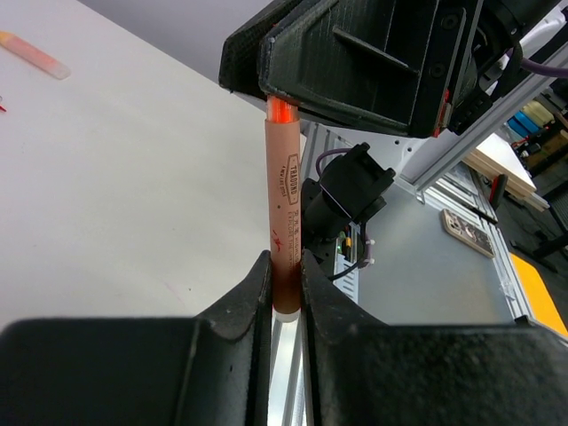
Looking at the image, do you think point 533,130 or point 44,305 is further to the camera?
point 533,130

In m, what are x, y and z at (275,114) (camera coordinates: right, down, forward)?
(-0.004, -0.029, 0.100)

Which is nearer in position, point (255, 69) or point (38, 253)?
point (255, 69)

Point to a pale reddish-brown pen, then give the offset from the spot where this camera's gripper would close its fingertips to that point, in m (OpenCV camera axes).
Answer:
(284,200), offset (0.000, -0.023, -0.036)

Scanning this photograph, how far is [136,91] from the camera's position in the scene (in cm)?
53.0

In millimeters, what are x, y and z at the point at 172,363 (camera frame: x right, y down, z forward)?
(-11, 14, 33)

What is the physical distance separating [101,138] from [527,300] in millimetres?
876

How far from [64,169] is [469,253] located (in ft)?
2.494

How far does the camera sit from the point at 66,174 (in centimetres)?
38.8

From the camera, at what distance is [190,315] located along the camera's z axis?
36.4 cm

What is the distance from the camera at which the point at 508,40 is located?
19.6 centimetres

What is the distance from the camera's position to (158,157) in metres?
0.473

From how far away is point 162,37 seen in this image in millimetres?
679

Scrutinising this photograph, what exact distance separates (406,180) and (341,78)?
2.447 ft

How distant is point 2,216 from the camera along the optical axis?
327 mm

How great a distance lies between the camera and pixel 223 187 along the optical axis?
50.2 centimetres

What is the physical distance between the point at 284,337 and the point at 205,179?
9.44 inches

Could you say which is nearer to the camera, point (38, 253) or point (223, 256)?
point (38, 253)
